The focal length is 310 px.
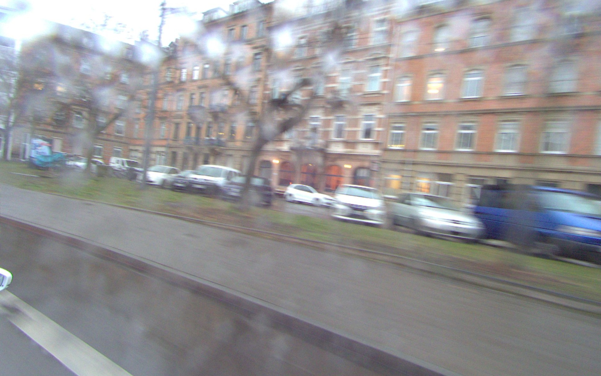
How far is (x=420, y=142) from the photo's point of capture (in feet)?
73.1

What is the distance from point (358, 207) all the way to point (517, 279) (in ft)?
17.8

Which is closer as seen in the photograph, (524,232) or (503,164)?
(524,232)

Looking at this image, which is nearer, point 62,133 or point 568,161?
point 568,161

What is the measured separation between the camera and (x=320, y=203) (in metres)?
22.1

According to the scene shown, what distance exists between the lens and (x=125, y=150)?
46393 mm

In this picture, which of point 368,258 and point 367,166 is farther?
point 367,166

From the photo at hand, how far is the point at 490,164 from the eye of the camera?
64.6ft

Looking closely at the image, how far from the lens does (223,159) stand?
113ft

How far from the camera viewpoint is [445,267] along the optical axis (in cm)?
566

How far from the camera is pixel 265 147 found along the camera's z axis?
32.2 ft

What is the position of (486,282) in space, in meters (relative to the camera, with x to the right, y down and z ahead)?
(3.11, 1.39, 5.20)

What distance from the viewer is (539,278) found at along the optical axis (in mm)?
5339

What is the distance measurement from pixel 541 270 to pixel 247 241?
20.0 feet

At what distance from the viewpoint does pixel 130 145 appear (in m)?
46.2

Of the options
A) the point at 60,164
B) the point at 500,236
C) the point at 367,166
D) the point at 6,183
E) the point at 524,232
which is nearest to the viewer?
the point at 524,232

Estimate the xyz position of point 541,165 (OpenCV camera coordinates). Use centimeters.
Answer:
(442, -55, 570)

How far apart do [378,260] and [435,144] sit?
1821cm

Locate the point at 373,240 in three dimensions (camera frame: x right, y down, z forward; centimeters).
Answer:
(180, 105, 772)

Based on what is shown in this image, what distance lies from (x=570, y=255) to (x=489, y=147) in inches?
577

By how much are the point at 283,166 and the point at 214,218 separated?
21.6m

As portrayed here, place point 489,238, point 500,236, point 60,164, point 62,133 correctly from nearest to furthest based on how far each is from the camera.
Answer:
point 500,236 → point 489,238 → point 60,164 → point 62,133

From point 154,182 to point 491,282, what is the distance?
750 inches
